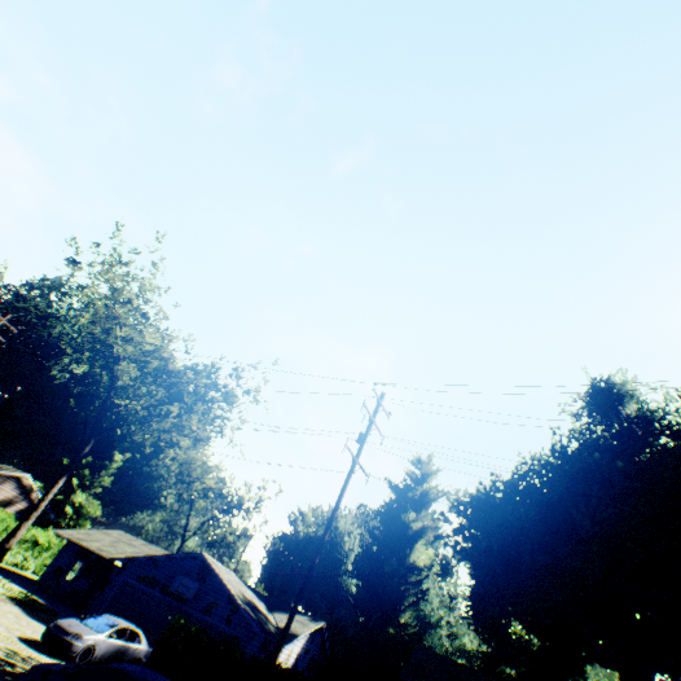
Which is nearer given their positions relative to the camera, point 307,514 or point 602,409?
point 602,409

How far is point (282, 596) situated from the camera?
210 feet

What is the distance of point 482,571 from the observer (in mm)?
29825

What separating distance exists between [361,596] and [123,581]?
21107 mm

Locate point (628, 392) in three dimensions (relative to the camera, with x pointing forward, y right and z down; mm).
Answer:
(33487, 24388, 4442)

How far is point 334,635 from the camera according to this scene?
3555cm

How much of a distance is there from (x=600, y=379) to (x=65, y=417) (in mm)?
68909

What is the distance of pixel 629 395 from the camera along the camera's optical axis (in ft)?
110

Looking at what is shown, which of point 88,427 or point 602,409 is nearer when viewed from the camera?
point 602,409

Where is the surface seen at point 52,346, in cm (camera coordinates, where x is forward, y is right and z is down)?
(6723, -4446, 97)

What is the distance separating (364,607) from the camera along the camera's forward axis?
36.8 metres

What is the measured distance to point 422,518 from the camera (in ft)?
140

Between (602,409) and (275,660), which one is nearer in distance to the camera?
(275,660)

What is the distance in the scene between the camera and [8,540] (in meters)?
32.8

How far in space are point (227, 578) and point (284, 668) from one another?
13.9 meters

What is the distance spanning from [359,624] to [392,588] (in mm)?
4033

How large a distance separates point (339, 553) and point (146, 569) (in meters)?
33.8

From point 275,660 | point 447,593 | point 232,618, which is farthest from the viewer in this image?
point 447,593

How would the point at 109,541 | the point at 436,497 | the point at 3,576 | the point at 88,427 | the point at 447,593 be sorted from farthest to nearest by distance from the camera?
the point at 447,593, the point at 88,427, the point at 436,497, the point at 109,541, the point at 3,576

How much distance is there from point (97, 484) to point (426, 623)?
2128 inches

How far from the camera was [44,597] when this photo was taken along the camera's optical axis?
2876 cm

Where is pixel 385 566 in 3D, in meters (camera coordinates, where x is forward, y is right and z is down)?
(37.48, 4.22, 20.68)

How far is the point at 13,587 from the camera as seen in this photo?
27.1m
